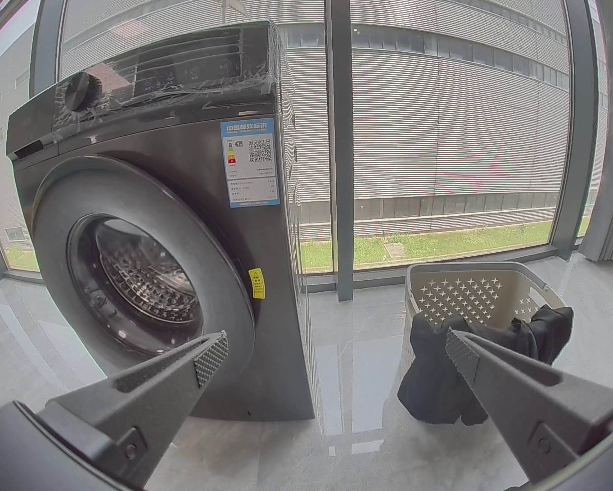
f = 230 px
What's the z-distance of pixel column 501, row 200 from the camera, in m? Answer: 0.972 m
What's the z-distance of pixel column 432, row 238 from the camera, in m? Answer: 1.066 m
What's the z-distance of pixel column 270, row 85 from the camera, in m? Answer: 0.233 m
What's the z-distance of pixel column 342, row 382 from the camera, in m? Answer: 0.667 m
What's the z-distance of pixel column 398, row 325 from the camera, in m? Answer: 0.852 m
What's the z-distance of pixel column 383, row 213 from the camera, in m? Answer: 1.008 m
